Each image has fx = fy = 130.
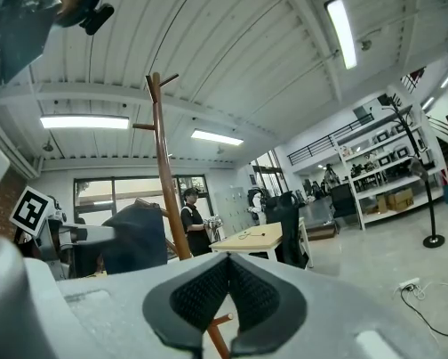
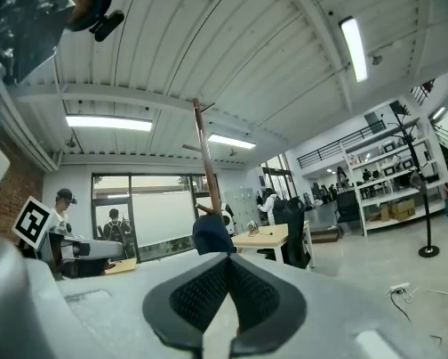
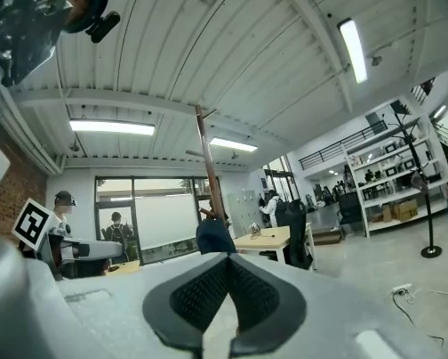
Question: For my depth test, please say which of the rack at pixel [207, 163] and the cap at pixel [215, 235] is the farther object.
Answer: the rack

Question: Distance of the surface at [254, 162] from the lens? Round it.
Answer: 4.7 meters

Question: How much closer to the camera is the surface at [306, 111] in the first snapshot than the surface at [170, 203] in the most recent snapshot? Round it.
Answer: 0.7 meters

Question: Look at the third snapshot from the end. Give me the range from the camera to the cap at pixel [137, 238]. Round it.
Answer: 0.2 meters

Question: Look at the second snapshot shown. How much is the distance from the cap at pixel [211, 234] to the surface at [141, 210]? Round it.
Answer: 3.3 meters

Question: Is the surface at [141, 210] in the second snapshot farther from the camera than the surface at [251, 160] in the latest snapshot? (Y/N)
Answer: N

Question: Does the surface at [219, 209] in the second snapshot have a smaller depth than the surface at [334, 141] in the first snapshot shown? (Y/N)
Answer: Y

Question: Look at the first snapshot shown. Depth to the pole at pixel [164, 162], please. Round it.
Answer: 0.4 meters

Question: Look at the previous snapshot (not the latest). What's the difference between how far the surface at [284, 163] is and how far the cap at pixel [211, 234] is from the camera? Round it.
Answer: 5.3 meters

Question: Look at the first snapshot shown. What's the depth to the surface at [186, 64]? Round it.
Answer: 1.3 meters

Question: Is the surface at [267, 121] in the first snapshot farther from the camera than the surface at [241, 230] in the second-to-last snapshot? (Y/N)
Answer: N

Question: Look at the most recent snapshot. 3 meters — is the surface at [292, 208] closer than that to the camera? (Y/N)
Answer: Y

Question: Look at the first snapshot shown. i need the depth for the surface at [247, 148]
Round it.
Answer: 4.1 meters

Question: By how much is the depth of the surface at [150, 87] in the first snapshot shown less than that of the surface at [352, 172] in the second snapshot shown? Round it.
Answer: 1.6 meters

